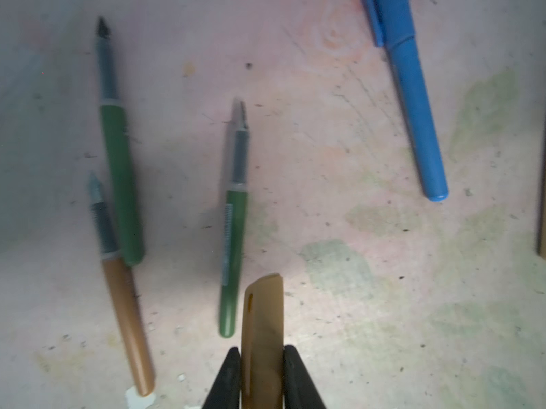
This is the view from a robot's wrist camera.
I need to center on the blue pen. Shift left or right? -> right
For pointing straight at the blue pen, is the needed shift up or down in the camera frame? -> up
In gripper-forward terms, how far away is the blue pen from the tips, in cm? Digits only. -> 8.4
